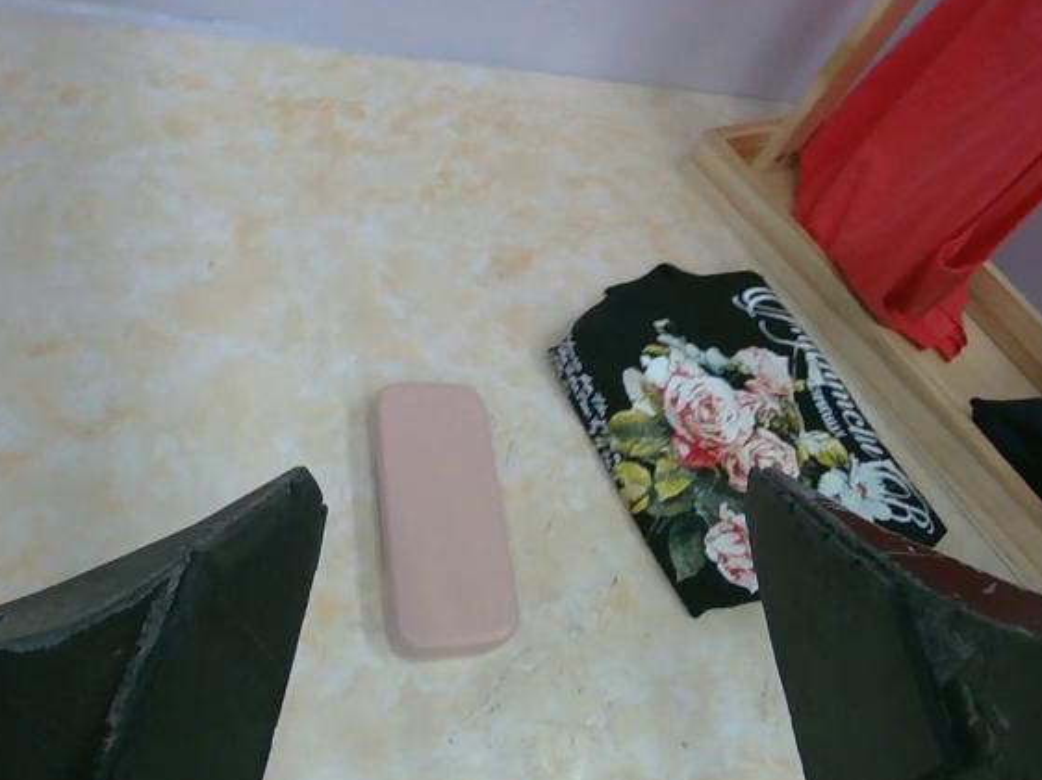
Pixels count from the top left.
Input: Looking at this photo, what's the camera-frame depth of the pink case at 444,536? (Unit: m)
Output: around 0.405 m
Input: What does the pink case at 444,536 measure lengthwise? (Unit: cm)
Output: around 16.2 cm
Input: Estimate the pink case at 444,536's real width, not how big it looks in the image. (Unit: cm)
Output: around 7.0 cm
